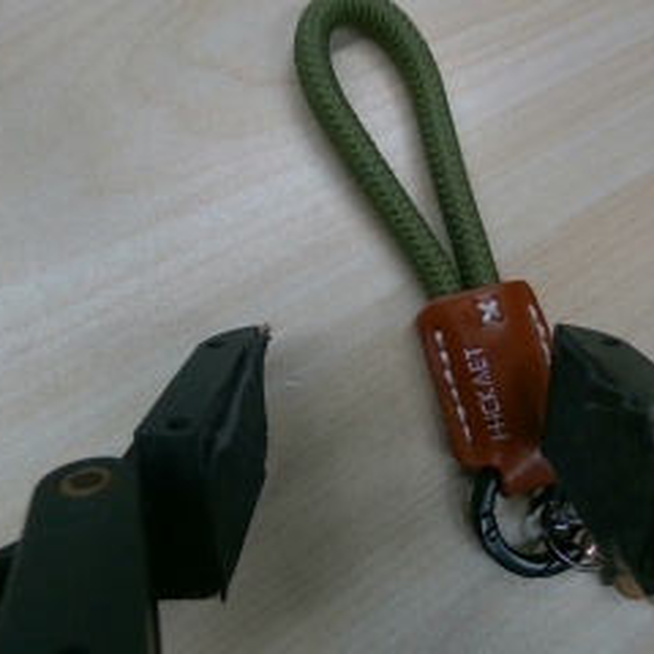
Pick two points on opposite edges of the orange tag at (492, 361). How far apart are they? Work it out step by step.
Physical span ≈ 3.9 cm
Edges: (472, 288), (528, 488)
Span in the image = sqrt((528 - 472)^2 + (488 - 288)^2) = 208 px
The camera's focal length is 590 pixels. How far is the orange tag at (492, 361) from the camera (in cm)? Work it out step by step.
Distance from the camera = focal length * physical span / span in the image = 590 * 3.9 / 208 = 11.1 cm
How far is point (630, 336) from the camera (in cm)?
12.7
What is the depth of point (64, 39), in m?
0.113
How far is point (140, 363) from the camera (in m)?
0.110
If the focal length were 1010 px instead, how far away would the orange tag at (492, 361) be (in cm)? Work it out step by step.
Distance from the camera = focal length * physical span / span in the image = 1010 * 3.9 / 208 = 18.9 cm
